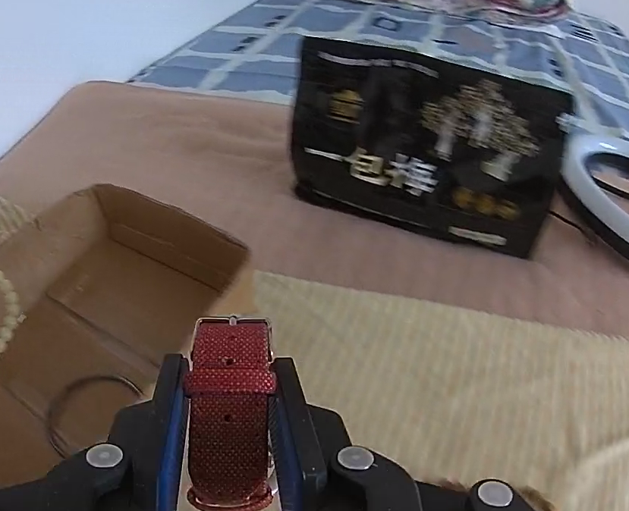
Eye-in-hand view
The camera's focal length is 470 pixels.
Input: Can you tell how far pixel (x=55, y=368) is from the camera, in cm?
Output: 28.9 centimeters
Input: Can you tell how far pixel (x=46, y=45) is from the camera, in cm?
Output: 51.8 centimeters
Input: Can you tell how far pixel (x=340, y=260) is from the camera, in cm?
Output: 38.5 centimeters
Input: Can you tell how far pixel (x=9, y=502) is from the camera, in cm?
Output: 5.7 centimeters
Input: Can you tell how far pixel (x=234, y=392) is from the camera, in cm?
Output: 9.7 centimeters
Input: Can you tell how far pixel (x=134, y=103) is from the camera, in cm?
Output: 56.7 centimeters
